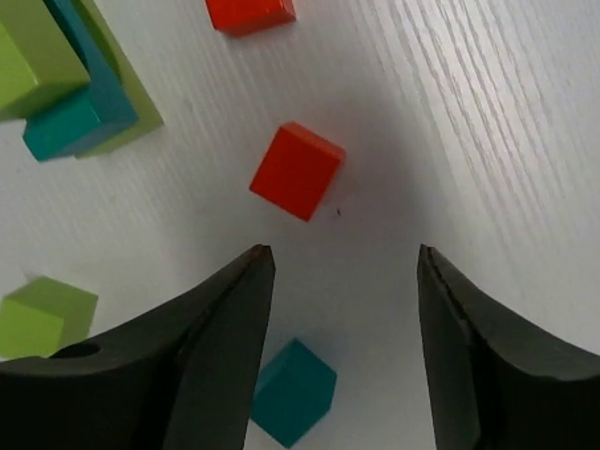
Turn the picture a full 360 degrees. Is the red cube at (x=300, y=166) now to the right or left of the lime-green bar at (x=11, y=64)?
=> right
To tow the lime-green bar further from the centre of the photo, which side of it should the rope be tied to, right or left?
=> left
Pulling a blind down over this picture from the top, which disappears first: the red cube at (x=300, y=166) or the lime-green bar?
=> the lime-green bar
